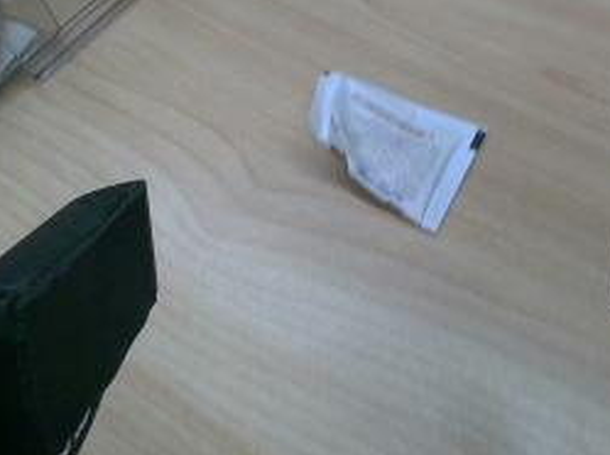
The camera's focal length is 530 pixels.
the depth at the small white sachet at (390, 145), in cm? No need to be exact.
Somewhere near 20cm.

